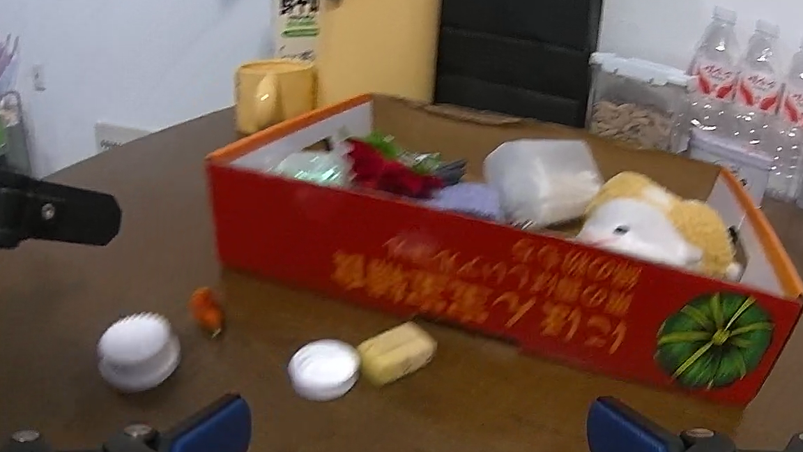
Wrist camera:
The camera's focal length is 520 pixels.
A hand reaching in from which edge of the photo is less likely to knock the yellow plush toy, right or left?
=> left
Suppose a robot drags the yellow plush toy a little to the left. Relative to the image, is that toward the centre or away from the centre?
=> toward the centre
